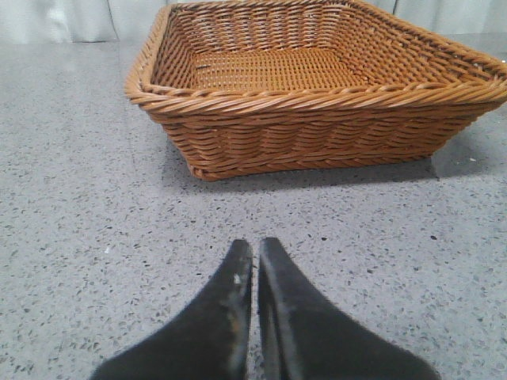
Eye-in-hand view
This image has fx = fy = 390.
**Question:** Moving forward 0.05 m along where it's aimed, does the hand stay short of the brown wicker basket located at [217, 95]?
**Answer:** Yes

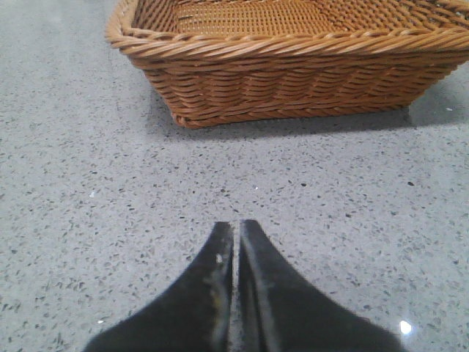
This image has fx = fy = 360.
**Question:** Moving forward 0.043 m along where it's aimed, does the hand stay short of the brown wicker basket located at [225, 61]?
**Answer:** Yes

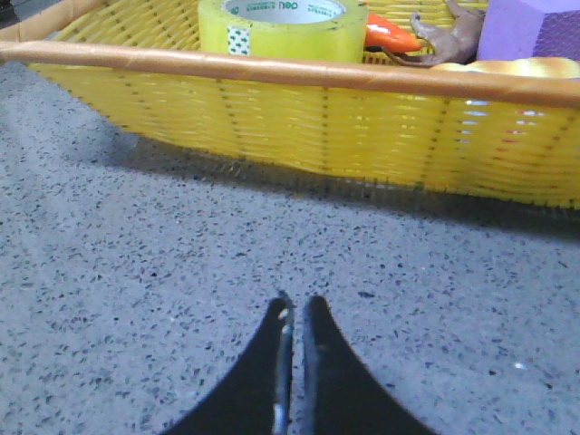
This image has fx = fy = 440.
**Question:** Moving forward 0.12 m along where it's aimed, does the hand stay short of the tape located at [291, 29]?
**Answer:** Yes

